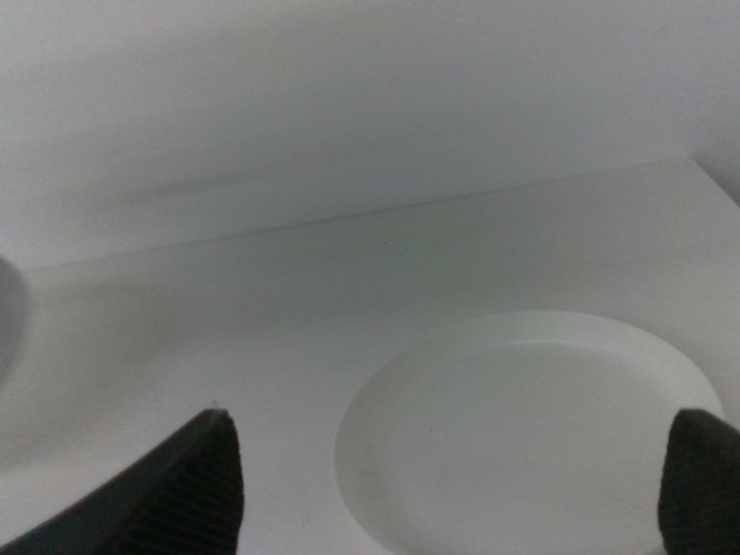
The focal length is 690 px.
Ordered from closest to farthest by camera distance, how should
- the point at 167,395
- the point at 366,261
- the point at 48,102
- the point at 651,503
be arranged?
1. the point at 651,503
2. the point at 167,395
3. the point at 366,261
4. the point at 48,102

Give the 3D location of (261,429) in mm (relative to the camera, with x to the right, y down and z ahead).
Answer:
(-62, 86, 400)

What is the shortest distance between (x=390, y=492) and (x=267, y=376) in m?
0.142

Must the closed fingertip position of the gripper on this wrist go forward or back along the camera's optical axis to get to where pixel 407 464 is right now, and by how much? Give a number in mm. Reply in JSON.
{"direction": "forward", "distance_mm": 227}

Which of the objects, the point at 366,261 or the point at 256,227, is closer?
the point at 366,261

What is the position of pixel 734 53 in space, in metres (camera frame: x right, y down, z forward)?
(0.296, -0.182, 0.556)

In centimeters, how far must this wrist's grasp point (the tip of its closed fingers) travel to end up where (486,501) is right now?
21.2

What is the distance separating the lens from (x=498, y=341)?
0.409 m

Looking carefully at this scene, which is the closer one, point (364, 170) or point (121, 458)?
point (121, 458)

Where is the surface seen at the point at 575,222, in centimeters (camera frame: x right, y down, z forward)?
(16.2, -4.3, 54.3)

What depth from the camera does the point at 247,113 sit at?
23.75 inches

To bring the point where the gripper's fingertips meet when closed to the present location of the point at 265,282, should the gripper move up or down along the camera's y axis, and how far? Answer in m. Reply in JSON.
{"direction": "up", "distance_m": 0.028}

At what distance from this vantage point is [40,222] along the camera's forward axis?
0.663 meters

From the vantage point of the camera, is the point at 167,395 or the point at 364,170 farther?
the point at 364,170

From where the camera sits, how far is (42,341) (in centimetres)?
55.4

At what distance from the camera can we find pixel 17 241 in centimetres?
67.3

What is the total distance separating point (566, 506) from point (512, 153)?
373 mm

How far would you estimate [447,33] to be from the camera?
1.845 feet

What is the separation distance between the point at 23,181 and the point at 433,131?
369 mm

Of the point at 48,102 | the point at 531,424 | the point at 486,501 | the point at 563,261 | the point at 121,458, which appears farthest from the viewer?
the point at 48,102

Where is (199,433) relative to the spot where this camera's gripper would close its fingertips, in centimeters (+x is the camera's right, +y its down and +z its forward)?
(-3.9, -0.9, -1.3)

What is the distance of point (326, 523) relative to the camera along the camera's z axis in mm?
327

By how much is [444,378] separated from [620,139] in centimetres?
31.9

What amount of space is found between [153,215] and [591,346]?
1.413 ft

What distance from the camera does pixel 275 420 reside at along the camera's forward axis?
1.326ft

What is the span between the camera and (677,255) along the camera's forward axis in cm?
46.8

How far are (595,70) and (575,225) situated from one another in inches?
5.39
